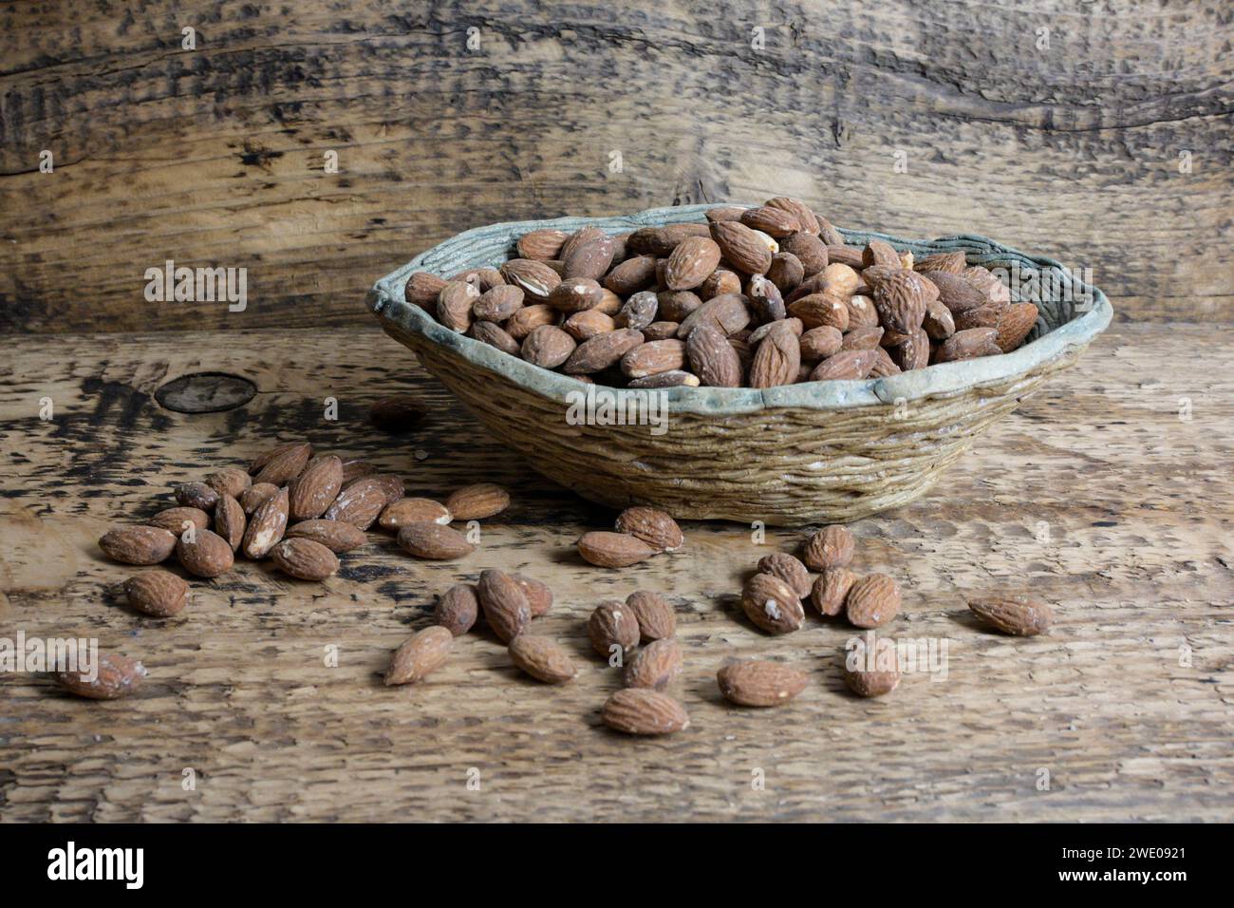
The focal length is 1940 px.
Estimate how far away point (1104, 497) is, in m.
0.616
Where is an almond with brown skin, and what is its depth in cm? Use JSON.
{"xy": [760, 683], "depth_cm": 51.0}
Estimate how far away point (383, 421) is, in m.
0.657
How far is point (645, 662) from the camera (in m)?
0.517
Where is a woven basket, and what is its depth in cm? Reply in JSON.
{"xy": [744, 427], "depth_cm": 54.0}
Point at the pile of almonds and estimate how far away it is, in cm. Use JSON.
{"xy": [726, 305], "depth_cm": 57.7}
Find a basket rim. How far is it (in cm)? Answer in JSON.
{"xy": [736, 401], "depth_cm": 53.3}
